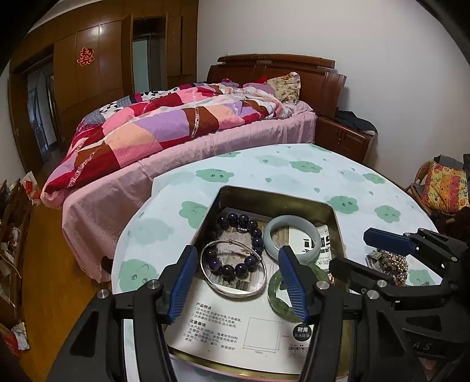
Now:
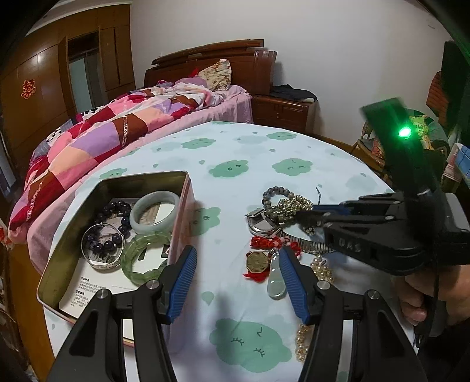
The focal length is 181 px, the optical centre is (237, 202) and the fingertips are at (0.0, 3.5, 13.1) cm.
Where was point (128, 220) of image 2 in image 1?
[261, 241]
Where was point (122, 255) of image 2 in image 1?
[269, 284]
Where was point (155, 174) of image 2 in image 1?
[296, 198]
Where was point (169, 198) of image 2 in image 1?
[301, 225]
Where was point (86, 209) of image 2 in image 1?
[208, 218]
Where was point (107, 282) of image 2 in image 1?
[241, 314]
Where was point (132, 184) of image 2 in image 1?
[254, 198]
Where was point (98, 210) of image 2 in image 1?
[214, 219]
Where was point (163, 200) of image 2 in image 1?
[292, 225]
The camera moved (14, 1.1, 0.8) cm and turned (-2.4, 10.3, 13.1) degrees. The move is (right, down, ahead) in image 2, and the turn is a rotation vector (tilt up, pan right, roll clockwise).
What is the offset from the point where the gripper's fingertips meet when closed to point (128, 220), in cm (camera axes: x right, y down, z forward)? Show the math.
Match in image 1: (261, 241)
Lens distortion: too large to triangulate
Depth by eye ≈ 20.1 cm
Right of the camera ≈ -13.9 cm
Down from the camera ≈ 2.2 cm
Offset = (right, down, depth) − fingertips = (-13.9, 2.2, 20.1) − (0.0, 3.5, 13.1) = (-13.9, -1.3, 7.0) cm
Between the fingers? no
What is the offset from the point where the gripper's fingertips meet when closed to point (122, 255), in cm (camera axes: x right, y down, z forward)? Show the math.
Match in image 1: (269, 284)
Lens distortion: too large to triangulate
Depth by eye ≈ 15.5 cm
Right of the camera ≈ -11.9 cm
Down from the camera ≈ 5.5 cm
Offset = (right, down, depth) − fingertips = (-11.9, 5.5, 15.5) − (0.0, 3.5, 13.1) = (-11.9, 2.0, 2.4) cm
Between the fingers? no
